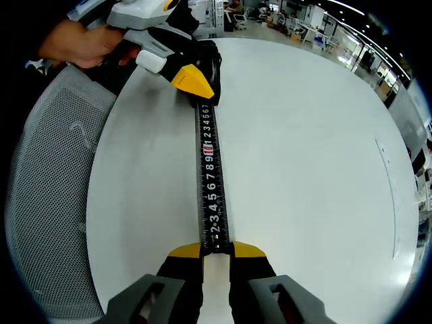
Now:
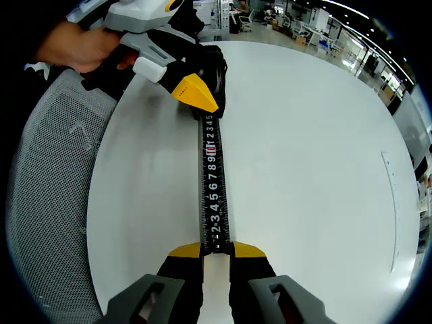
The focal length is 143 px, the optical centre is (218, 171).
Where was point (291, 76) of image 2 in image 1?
[285, 70]
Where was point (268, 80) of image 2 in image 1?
[262, 74]
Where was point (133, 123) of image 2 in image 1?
[132, 115]
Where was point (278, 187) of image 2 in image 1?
[272, 171]
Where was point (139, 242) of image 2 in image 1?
[136, 228]
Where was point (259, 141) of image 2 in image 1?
[253, 128]
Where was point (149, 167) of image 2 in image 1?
[148, 154]
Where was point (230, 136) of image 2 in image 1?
[225, 124]
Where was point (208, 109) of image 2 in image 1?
[204, 96]
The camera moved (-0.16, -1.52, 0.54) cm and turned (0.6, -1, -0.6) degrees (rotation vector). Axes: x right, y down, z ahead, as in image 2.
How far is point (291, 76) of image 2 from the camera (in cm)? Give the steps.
Same point in image 1: (285, 70)
Lens distortion: too large to triangulate
Depth by eye: about 21.1 cm
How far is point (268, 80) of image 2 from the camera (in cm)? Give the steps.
Same point in image 1: (262, 74)
Lens distortion: too large to triangulate
Depth by eye: about 20.3 cm
